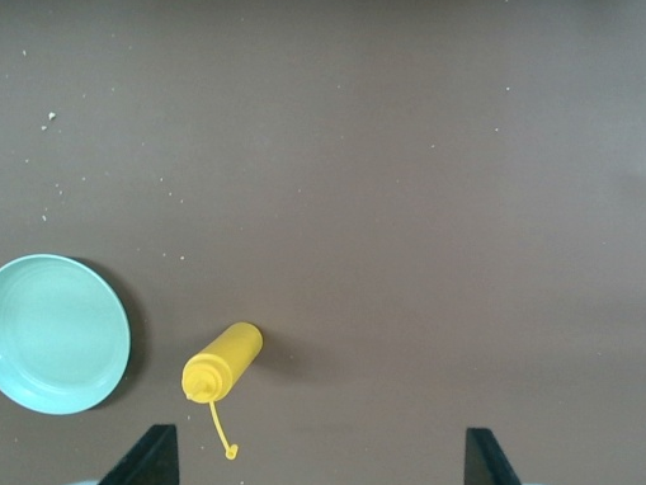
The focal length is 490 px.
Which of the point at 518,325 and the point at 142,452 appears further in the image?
the point at 518,325

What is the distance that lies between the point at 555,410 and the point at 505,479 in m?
0.52

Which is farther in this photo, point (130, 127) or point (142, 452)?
point (130, 127)

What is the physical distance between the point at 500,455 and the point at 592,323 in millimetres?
493

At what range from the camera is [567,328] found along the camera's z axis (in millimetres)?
542

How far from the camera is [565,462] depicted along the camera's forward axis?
0.56m

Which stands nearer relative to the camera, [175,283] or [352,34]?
[352,34]

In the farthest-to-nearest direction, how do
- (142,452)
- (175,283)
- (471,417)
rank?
(175,283) → (471,417) → (142,452)

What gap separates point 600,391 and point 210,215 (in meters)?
0.50

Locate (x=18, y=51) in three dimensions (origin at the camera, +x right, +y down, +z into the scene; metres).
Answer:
(-0.357, -0.224, 0.609)

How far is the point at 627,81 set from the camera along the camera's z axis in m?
0.51

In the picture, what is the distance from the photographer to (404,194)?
1.829 feet

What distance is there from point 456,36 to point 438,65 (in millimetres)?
36

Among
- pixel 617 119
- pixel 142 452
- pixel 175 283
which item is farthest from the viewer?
pixel 175 283

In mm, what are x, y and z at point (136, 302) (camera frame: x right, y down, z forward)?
(-228, 74, 616)

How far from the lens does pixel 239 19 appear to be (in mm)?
569

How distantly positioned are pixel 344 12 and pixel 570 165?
0.30 metres

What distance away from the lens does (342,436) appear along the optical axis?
59.2cm

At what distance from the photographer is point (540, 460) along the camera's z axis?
0.56 m

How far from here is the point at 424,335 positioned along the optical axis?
0.57 m

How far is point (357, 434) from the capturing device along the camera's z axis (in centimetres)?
58.9

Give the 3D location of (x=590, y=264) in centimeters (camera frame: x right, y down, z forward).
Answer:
(30.4, 2.5, 53.4)

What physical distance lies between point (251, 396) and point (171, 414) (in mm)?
107
